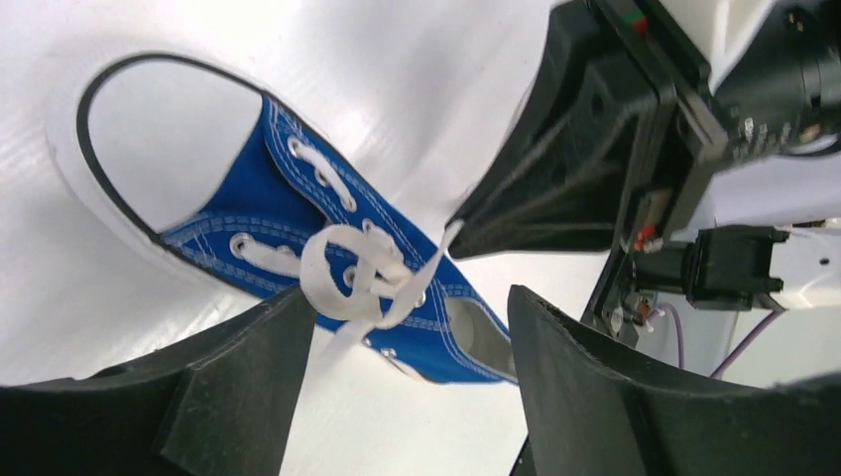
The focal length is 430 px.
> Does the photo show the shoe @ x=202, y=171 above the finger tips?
yes
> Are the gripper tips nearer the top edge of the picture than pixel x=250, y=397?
yes
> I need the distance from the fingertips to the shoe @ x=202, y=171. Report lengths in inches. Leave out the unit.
3.5
